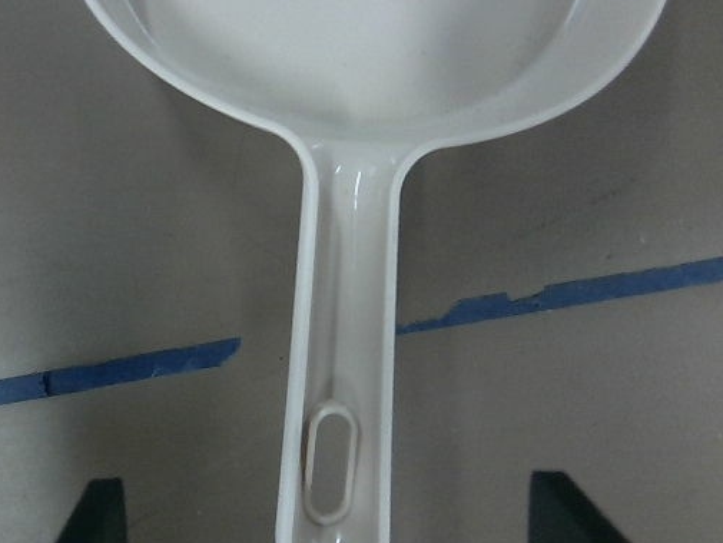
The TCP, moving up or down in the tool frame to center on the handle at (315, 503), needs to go 1.9 cm down.
